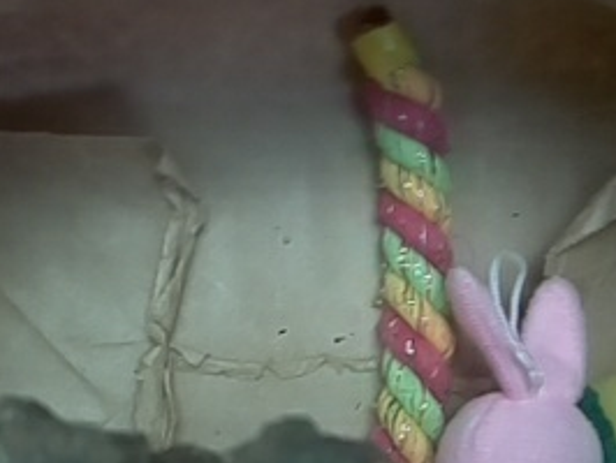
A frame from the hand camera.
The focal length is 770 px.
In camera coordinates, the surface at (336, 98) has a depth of 8.2 in.
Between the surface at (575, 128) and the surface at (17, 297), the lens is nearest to the surface at (17, 297).
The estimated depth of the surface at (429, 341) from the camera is 7.8 in.
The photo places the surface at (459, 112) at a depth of 8.6 in.
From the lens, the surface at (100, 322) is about 7.5 in away.
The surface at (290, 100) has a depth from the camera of 8.1 in.
